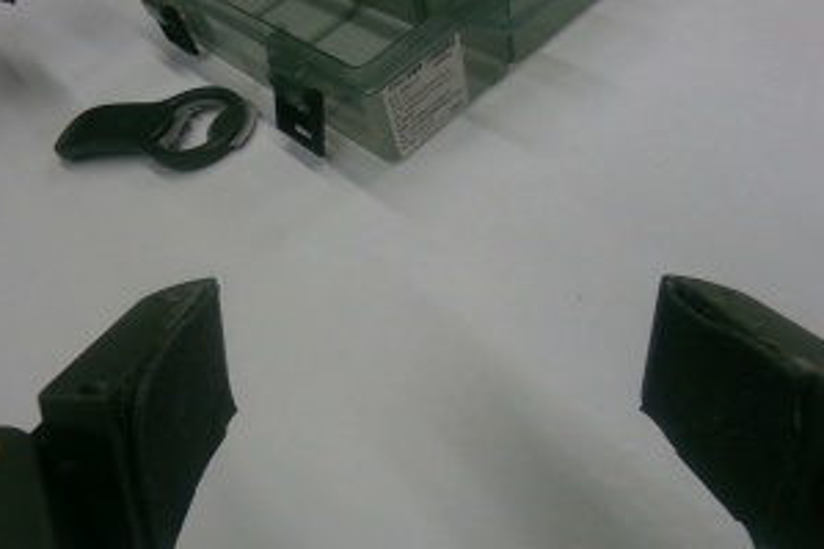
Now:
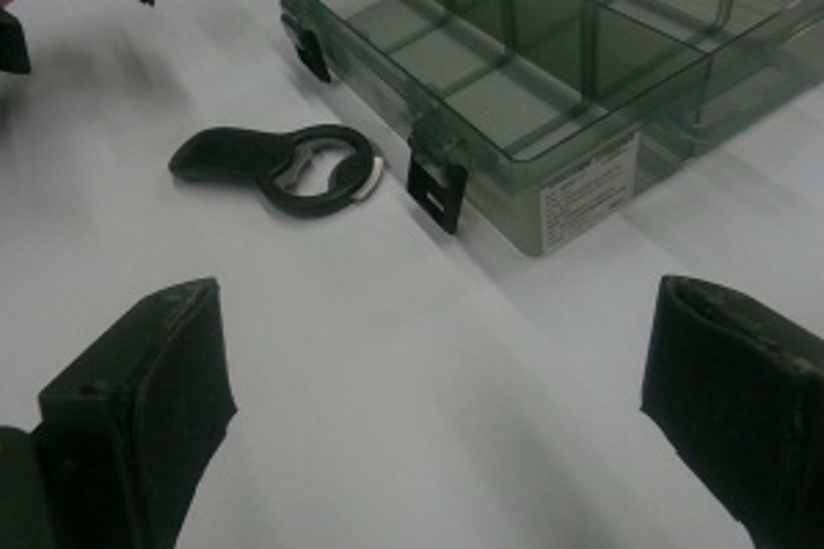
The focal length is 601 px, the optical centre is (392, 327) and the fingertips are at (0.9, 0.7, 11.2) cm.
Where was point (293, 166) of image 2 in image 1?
[173, 128]
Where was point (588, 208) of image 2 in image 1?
[431, 111]
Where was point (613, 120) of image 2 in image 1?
[431, 24]
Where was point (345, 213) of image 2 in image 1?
[226, 160]
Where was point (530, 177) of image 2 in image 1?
[370, 81]
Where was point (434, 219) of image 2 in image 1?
[305, 147]
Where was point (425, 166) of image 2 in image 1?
[286, 98]
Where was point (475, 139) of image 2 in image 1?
[320, 59]
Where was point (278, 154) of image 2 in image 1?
[158, 117]
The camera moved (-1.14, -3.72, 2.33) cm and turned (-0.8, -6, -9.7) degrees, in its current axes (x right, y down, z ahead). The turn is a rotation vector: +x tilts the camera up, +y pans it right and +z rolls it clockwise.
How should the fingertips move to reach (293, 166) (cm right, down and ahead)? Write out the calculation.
Match in image 1: (173, 128)
Lens distortion: small
With the camera's turn undone = (173, 128) rotated by (0.8, 6, 9.7) degrees = (277, 96)
Parallax in y = 96 - 166 = -70 px
Pixels from centre = 96 - 327 = -231 px
Depth = (focal length × move down - pixels from centre × move ahead) / parallax = (601 × (-3.72) - (-231) × 2.33) / (-70) = (-2235.72 - (-538.23)) / (-70) = -1697.49 / (-70) = 24.2 cm
Right of the camera = (x - centre x) × depth / focal length = (293 - 392) × 24.2 / 601 = -4.0 cm
Down from the camera = (y - centre y) × depth / focal length = (166 - 327) × 24.2 / 601 = -6.5 cm
Offset = (right, down, depth) - fingertips = (-4.0, -6.5, 24.2) - (0.9, 0.7, 11.2) = (-4.9, -7.2, 13.0) cm
If I closed now, would that point be between the fingertips? no
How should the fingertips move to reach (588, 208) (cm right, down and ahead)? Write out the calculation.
Match in image 1: (431, 111)
Lens distortion: small
With the camera's turn undone = (431, 111) rotated by (0.8, 6, 9.7) degrees = (532, 113)
Parallax in y = 113 - 208 = -95 px
Pixels from centre = 113 - 327 = -214 px
Depth = (focal length × move down - pixels from centre × move ahead) / parallax = (601 × (-3.72) - (-214) × 2.33) / (-95) = (-2235.72 - (-498.62)) / (-95) = -1737.1 / (-95) = 18.3 cm
Right of the camera = (x - centre x) × depth / focal length = (588 - 392) × 18.3 / 601 = 6.0 cm
Down from the camera = (y - centre y) × depth / focal length = (208 - 327) × 18.3 / 601 = -3.6 cm
Offset = (right, down, depth) - fingertips = (6.0, -3.6, 18.3) - (0.9, 0.7, 11.2) = (5.1, -4.3, 7.1) cm
If I closed now, would that point be between the fingertips? no
